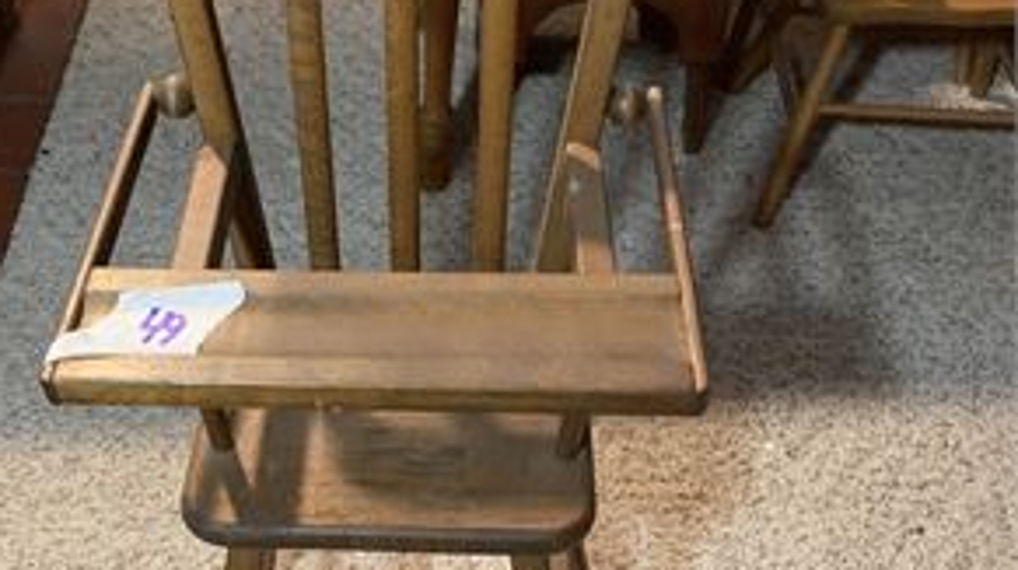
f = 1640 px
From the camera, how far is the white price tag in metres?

0.686

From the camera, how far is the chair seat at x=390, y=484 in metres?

0.845

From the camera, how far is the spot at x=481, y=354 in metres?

0.671

